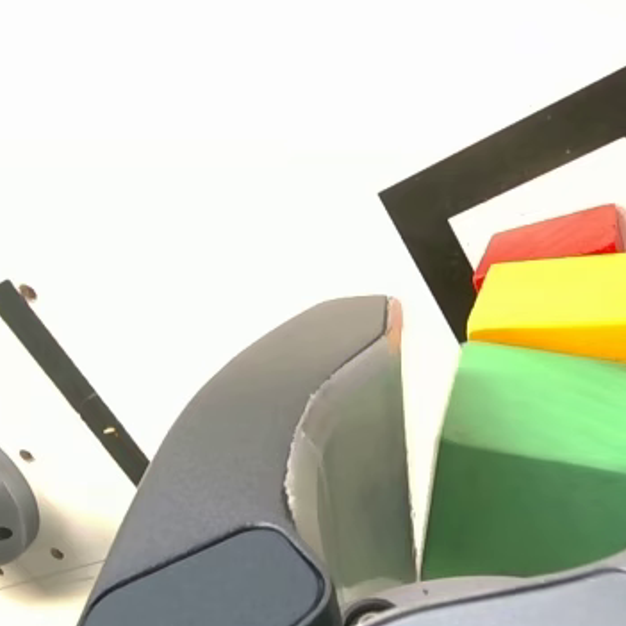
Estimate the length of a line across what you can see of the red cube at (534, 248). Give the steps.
Actual size ≈ 4.0 cm
Opposite edges: (481, 263), (618, 225)
Size in pixels = √((618 − 481)² + (263 − 225)²) = 142 px
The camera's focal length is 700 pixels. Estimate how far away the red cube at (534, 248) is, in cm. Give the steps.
Depth = focal length × actual size / size in pixels = 700 × 4.0 / 142 = 19.7 cm
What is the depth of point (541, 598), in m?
0.059
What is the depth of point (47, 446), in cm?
35.1
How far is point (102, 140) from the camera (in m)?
0.257
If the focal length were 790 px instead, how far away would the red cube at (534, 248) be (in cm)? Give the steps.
Depth = focal length × actual size / size in pixels = 790 × 4.0 / 142 = 22.3 cm
